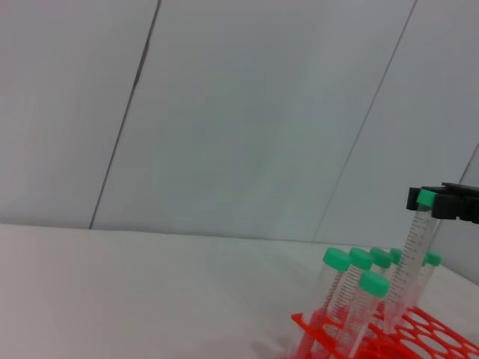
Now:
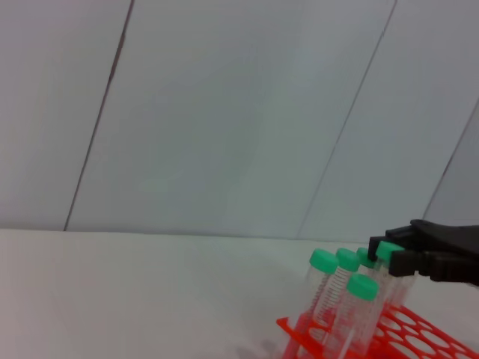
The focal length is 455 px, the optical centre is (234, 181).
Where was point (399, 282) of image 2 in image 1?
[413, 281]
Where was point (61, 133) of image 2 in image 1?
[88, 135]
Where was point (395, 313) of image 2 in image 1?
[408, 313]
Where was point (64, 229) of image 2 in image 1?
[89, 227]
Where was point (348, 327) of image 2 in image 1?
[360, 322]
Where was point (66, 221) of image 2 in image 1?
[92, 219]
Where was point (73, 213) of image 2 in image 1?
[98, 211]
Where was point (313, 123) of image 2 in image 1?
[330, 127]
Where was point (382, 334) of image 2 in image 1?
[394, 332]
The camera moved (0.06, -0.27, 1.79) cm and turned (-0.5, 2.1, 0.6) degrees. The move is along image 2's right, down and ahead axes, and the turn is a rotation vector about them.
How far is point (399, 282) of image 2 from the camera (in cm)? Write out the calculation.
In image 1: (413, 281)
Lens distortion: small
With the camera's turn undone = (413, 281) rotated by (0.5, -2.1, -0.6) degrees = (395, 274)
Shift in y = 274 - 282 = -8 px, too small to triangulate
Depth ≈ 46.2 cm
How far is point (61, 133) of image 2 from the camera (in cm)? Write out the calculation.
In image 1: (88, 135)
Lens distortion: small
With the camera's turn undone = (88, 135) rotated by (0.5, -2.1, -0.6) degrees = (69, 132)
Shift in x = 69 - 61 = 8 px, too small to triangulate
Depth ≈ 47.3 cm
